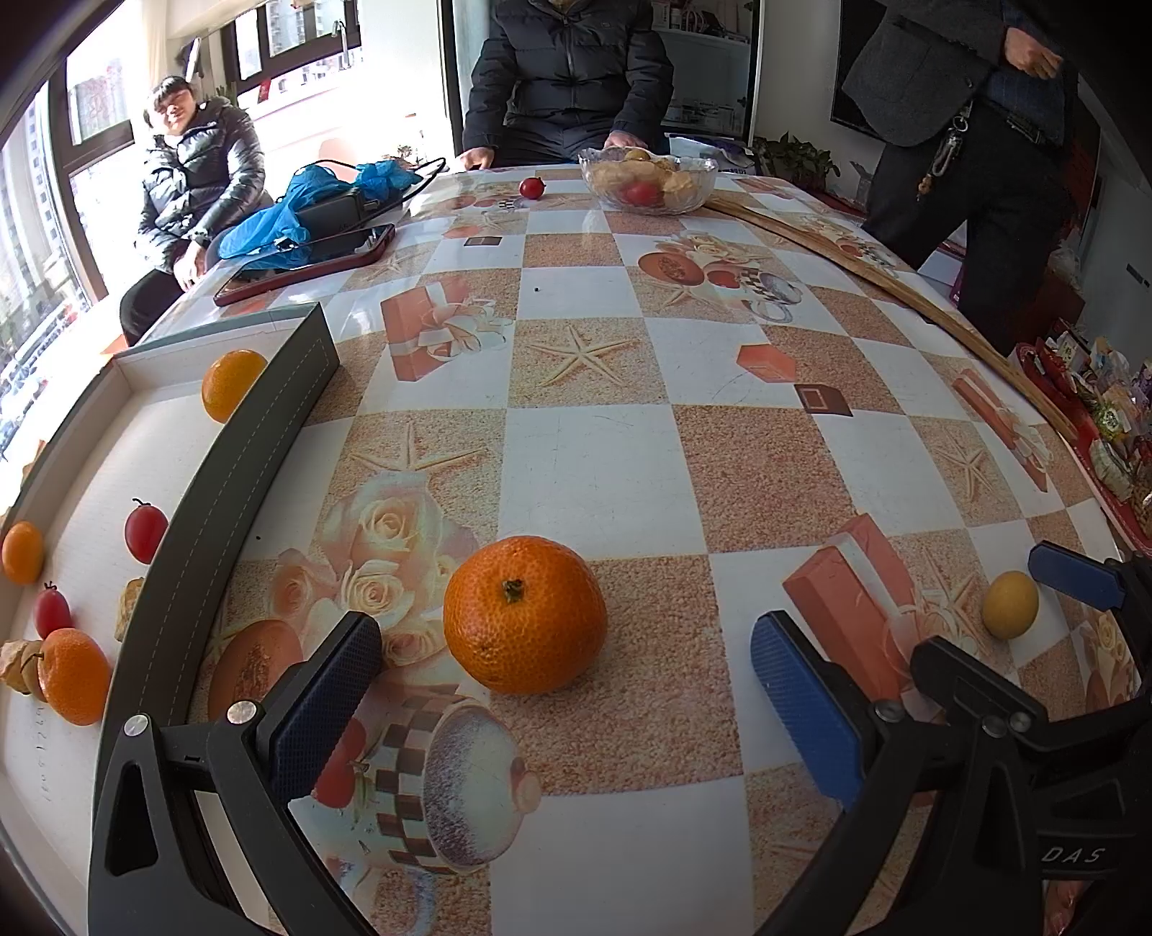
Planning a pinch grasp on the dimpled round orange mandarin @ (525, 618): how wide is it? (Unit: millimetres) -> About 36 millimeters, judging by the image.
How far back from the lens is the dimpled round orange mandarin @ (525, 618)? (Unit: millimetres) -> Roughly 88 millimeters.
